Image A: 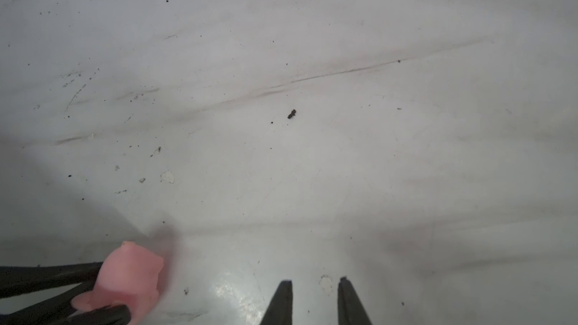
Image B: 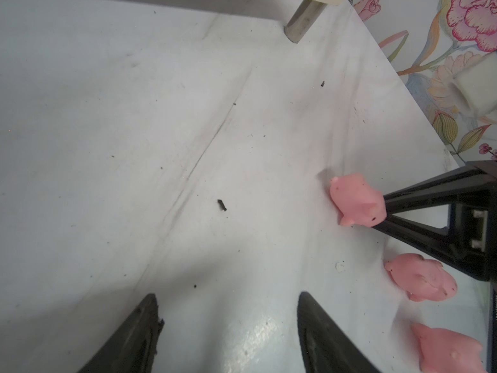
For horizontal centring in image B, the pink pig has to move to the left.
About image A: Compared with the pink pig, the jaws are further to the right in the image.
